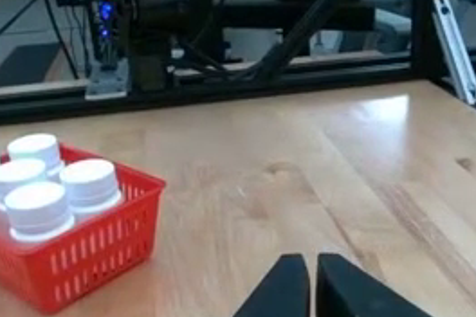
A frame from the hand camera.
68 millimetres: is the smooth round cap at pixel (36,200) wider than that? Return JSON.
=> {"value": false}
